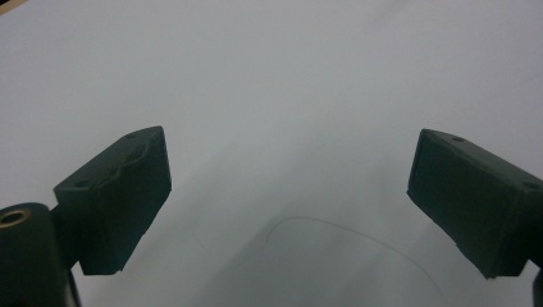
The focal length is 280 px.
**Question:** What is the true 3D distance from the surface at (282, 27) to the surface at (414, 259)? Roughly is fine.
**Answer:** About 17 cm

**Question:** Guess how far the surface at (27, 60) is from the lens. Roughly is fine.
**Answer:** About 23 cm

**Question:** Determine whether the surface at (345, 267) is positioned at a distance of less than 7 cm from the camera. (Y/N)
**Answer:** N

